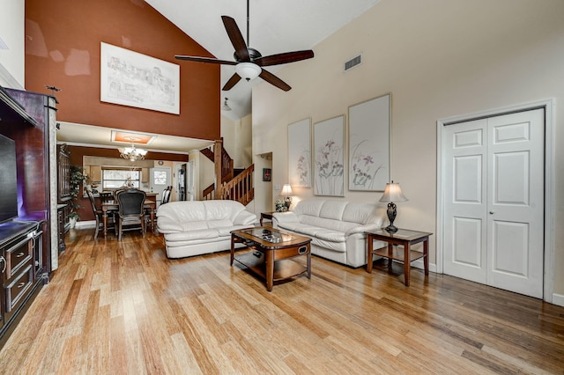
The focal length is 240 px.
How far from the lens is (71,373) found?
59.7 inches

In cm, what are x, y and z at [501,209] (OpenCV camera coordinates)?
(253, 26, 278)

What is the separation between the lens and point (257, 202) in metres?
7.05

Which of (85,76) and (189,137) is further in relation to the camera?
(189,137)

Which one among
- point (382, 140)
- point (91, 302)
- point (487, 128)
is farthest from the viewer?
point (382, 140)

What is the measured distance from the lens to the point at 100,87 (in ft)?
15.7

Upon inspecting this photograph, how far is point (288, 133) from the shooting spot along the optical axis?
5996mm

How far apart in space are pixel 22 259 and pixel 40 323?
24.6 inches

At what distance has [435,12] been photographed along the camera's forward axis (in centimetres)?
326

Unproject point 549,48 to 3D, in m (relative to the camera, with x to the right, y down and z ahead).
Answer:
(2.71, -1.41, 2.45)

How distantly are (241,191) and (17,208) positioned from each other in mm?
4679

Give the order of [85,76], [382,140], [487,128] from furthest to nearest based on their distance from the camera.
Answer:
[85,76], [382,140], [487,128]

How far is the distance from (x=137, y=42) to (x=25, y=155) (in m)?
3.69

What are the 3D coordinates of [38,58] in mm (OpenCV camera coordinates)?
(-4286, -2271, 4250)

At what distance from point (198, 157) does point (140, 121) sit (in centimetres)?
354

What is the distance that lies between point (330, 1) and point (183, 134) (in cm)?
412

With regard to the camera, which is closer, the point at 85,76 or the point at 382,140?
the point at 382,140

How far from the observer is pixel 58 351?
1.72 m

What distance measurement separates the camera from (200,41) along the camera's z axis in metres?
6.11

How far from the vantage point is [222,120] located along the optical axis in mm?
9500

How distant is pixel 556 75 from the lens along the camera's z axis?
2.41 m

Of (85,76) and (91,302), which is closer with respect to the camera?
(91,302)

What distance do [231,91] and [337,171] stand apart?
4.92m
